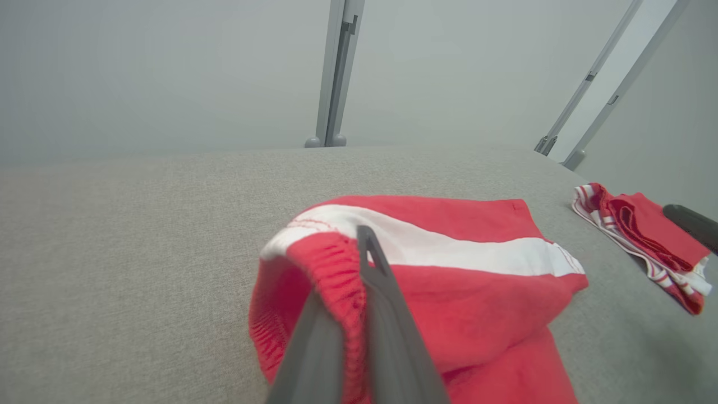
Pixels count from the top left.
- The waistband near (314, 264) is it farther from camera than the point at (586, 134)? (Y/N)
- N
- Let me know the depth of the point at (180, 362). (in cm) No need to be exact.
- 14 centimetres
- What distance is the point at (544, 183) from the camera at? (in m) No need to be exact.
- 0.42 metres
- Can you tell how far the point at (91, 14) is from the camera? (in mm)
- 371 millimetres
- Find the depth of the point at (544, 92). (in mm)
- 960 millimetres
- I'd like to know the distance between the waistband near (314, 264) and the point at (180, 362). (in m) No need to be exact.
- 0.13 metres
